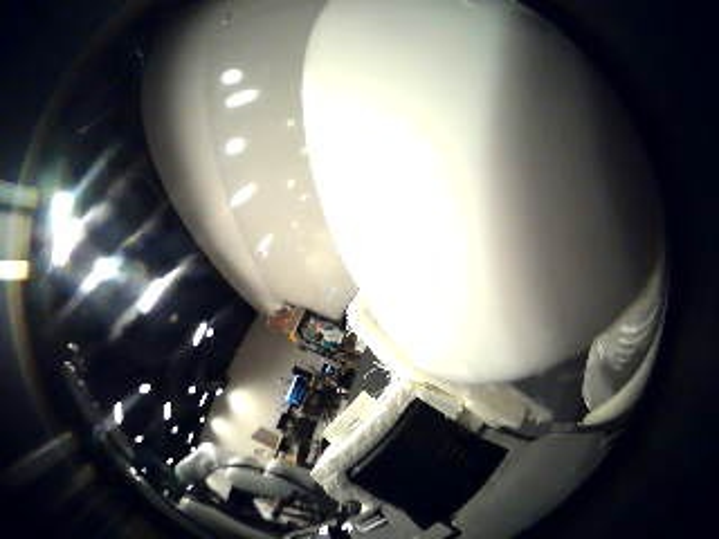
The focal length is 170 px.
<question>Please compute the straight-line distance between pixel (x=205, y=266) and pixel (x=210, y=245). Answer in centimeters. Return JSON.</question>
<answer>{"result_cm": 72.9}</answer>
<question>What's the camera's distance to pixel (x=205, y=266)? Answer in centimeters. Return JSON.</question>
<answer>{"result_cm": 282.4}</answer>
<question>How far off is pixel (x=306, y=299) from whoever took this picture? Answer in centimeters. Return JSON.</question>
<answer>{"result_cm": 203.1}</answer>
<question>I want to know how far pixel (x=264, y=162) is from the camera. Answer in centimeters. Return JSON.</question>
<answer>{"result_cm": 80.9}</answer>
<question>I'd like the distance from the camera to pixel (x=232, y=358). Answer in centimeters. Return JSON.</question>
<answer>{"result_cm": 395.4}</answer>
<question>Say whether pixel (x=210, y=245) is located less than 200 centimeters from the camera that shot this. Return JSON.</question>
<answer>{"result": false}</answer>
